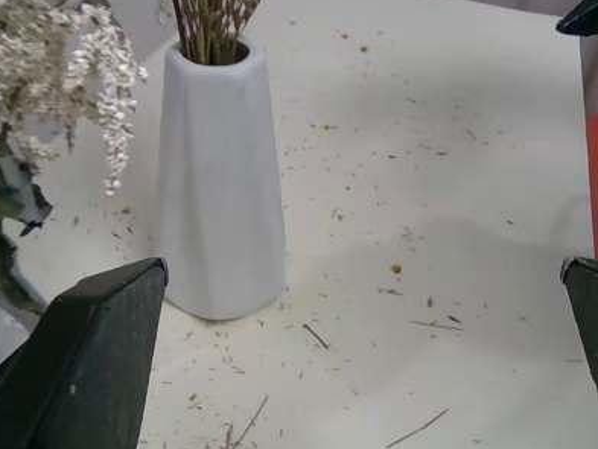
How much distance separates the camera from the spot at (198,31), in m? 0.255m
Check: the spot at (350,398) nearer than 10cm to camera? no
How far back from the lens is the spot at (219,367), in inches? 12.2in
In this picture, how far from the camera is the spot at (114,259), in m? 0.360m
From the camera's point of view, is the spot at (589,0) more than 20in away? no
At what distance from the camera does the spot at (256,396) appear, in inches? 11.8in
